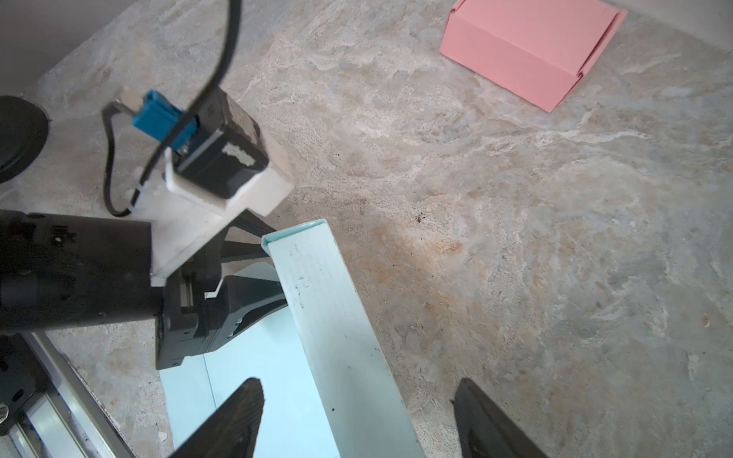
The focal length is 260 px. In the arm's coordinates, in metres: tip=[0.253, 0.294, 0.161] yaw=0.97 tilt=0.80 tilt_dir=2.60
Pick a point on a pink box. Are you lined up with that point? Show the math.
Pink box: pixel (533, 45)
Going straight down, the gripper lands at: (355, 379)
Error right in the picture ≈ 0.185 m
Error up in the picture ≈ 0.289 m
Picture right, in the arm's axes = (cos(yaw), sin(yaw)) = (cos(0.97), sin(0.97)) = (0.565, 0.825)
Picture up, in the arm's axes = (-sin(yaw), cos(yaw)) = (-0.825, 0.565)
Move = error right · picture right + error up · picture up = 0.185 · (0.565, 0.825) + 0.289 · (-0.825, 0.565) = (-0.134, 0.316) m
Goal = tip + move = (0.253, 0.294) + (-0.134, 0.316) = (0.119, 0.610) m
Distance to move = √((-0.134)² + 0.316²) = 0.343 m
Lined up (within 0.02 m)? 0.343 ≥ 0.02, so no
